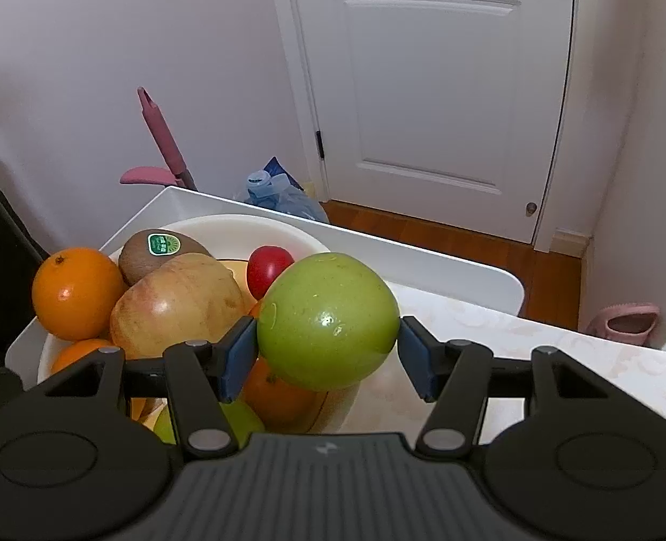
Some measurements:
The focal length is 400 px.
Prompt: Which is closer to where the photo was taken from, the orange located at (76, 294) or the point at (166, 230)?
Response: orange located at (76, 294)

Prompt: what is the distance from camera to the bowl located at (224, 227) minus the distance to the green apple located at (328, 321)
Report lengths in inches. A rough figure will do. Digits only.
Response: 6

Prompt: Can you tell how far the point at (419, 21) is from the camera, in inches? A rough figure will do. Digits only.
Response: 34

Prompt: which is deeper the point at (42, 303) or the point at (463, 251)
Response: point at (463, 251)

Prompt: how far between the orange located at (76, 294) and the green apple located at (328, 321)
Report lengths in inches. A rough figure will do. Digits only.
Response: 6

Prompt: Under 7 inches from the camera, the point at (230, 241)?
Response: No.

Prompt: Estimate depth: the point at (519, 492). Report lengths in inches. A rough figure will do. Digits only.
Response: 2

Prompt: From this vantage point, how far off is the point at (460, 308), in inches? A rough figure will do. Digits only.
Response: 9

